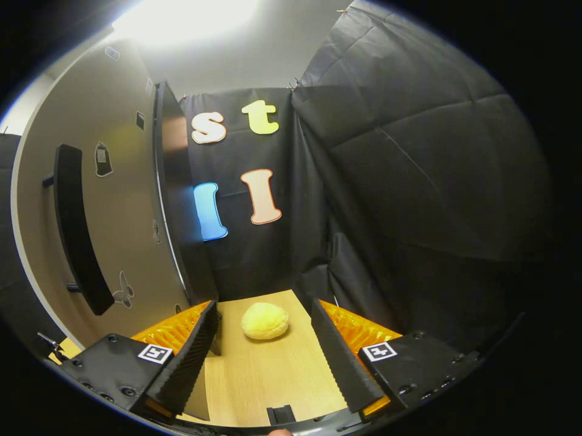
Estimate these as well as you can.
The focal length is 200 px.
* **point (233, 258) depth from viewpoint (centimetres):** 90.9
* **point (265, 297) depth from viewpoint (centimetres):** 83.1
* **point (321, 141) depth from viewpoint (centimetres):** 80.3
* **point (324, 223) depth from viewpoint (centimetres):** 102.3
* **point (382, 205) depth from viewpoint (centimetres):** 55.3
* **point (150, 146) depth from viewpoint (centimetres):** 28.3
